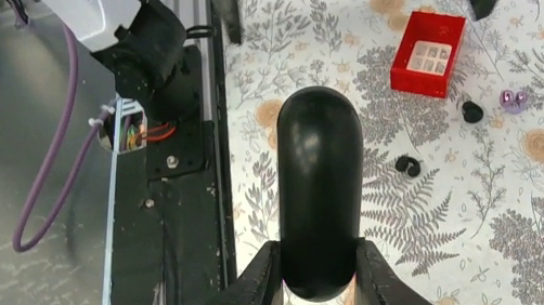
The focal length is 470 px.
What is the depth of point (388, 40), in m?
0.586
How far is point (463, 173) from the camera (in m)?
0.487
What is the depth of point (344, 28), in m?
0.607
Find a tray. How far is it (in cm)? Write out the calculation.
Pixel: (429, 52)
Endpoints: (400, 45), (454, 60)
Size in the image = sqrt((454 - 400)^2 + (60 - 45)^2) = 56 px
Real size: about 6.6 cm
Depth = focal length * real size / size in the image = 470 * 6.6 / 56 = 55.4 cm
